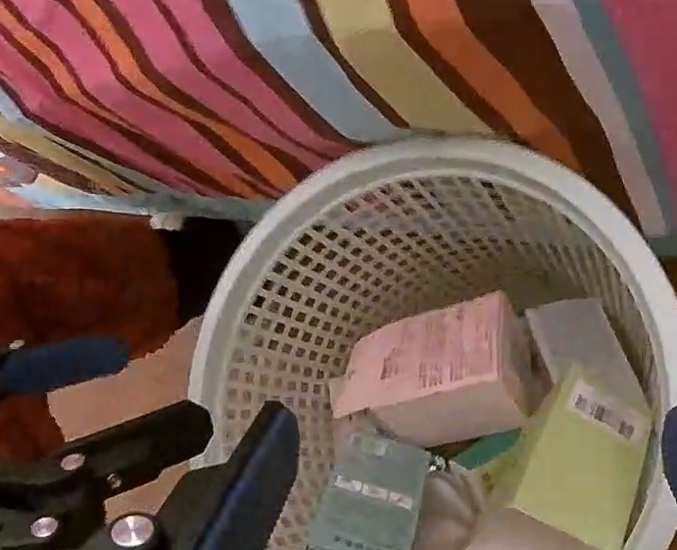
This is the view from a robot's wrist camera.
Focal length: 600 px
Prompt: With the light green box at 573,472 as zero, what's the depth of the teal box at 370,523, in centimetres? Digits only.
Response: 4.0

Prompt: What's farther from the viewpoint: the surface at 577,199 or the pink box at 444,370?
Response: pink box at 444,370

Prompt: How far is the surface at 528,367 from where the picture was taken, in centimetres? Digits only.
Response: 30.4

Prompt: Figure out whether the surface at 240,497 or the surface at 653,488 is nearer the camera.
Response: surface at 240,497

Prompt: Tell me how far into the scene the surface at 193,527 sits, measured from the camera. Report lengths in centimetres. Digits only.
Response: 8.2

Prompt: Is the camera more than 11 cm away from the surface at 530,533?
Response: yes

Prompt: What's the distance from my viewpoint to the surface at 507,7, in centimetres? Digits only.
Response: 16.2

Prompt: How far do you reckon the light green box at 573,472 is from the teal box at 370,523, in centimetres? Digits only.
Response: 9.6

